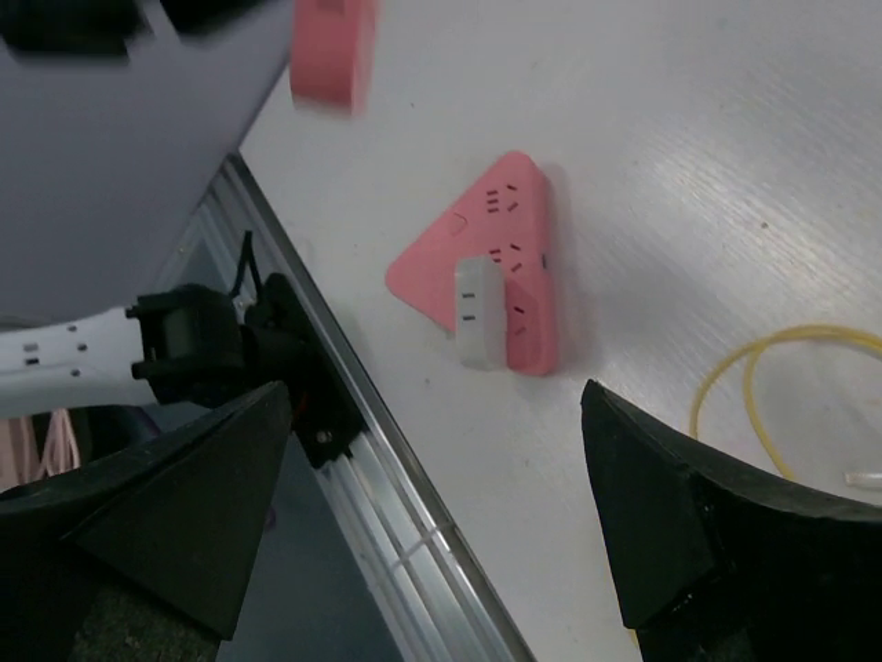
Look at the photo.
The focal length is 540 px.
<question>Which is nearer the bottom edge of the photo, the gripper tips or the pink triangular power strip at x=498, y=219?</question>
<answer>The gripper tips.</answer>
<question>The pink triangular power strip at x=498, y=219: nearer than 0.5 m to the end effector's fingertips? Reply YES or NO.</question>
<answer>YES.</answer>
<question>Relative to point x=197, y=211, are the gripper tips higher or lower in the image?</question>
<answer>Lower.</answer>
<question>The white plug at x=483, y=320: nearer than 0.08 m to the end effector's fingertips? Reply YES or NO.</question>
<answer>NO.</answer>
